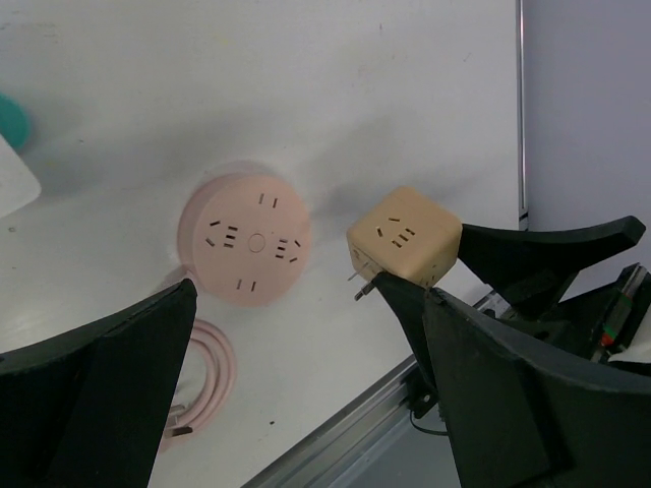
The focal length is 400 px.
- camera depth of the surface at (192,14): 0.271 metres
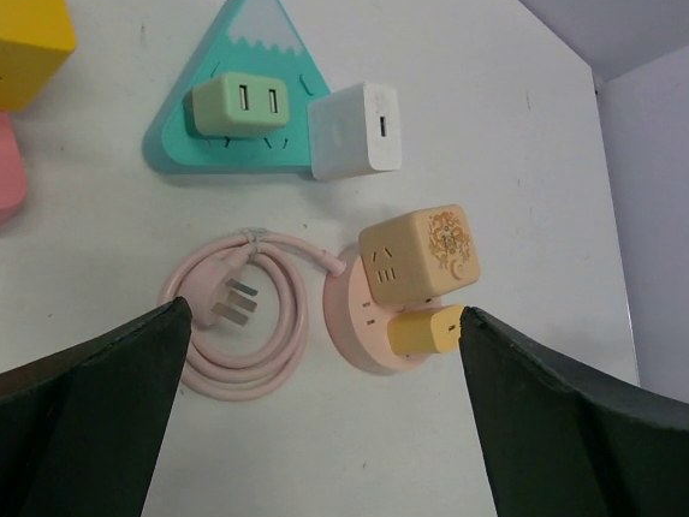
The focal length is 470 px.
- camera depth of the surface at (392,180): 0.420 metres
